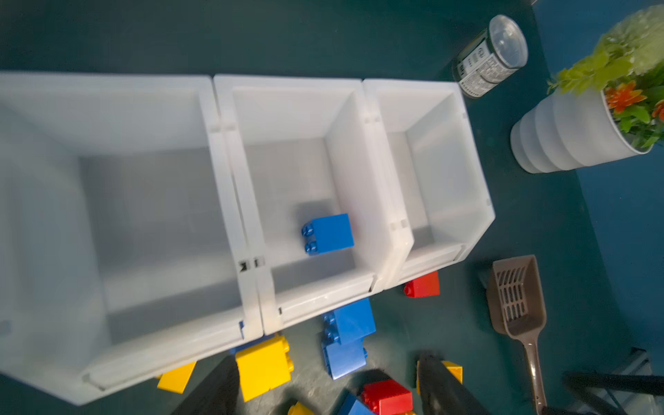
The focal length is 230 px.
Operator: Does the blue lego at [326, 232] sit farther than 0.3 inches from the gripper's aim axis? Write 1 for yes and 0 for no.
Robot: 1
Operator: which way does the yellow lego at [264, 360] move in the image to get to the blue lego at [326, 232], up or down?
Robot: Up.
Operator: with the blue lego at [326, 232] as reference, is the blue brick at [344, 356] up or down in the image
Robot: Down.
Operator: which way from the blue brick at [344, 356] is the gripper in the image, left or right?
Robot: Left.
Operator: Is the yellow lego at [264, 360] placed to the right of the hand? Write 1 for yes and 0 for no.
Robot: 0
